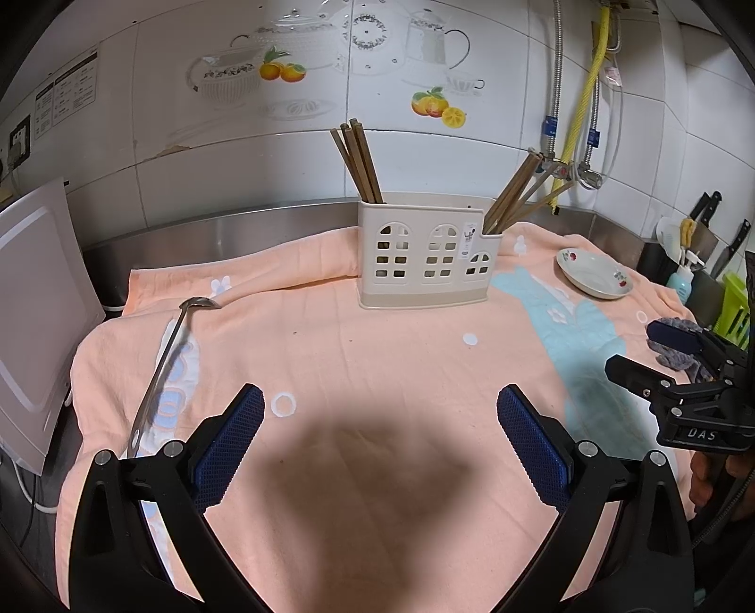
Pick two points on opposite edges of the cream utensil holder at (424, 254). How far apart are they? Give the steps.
Physical size: about 15.4 cm
Opposite edges: (429, 307), (430, 193)
Size in the image = sqrt((430 - 429)^2 + (307 - 193)^2) = 114 px
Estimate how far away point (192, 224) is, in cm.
34.5
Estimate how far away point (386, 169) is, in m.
0.418
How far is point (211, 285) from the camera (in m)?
0.386
